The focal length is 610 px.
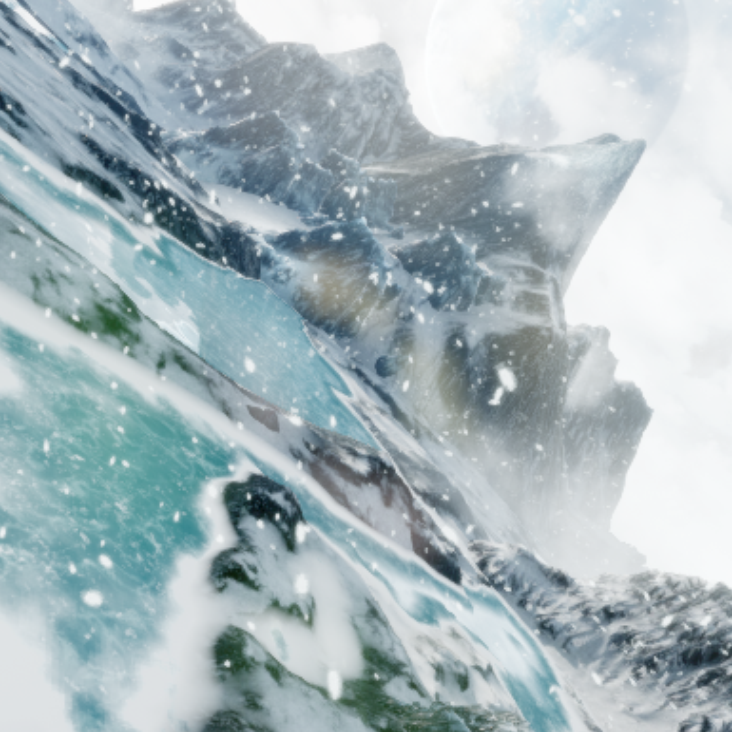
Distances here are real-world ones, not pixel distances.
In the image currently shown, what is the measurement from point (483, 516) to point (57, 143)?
66.1 ft

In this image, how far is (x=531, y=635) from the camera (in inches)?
613

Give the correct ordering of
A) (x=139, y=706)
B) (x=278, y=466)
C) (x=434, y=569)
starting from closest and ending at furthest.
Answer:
(x=139, y=706)
(x=278, y=466)
(x=434, y=569)

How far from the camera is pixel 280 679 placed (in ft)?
17.3

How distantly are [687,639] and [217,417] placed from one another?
14.5m

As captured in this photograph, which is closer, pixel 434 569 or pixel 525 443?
pixel 434 569

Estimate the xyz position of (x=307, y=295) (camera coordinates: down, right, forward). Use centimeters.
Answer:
(-363, -309, 3181)

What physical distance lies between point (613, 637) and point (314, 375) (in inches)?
480

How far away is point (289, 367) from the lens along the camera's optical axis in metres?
19.4

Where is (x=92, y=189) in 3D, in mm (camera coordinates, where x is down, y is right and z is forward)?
(-4511, -7022, 15626)

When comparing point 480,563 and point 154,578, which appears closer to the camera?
point 154,578

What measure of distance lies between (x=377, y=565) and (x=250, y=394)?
4131mm

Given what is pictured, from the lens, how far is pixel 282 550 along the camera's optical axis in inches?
303

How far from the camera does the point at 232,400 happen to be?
1073cm

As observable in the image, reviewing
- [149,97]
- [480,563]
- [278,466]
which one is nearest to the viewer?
[278,466]

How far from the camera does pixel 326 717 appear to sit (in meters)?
5.24

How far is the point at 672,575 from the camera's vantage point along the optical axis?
61.1ft

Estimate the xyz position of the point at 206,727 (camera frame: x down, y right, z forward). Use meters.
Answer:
(2.68, -1.19, 4.40)

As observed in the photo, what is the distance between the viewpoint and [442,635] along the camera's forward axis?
9.96 meters

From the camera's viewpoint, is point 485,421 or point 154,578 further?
point 485,421

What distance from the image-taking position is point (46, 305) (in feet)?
26.2

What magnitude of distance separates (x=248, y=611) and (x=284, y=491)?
237 centimetres

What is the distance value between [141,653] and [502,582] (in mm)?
13270
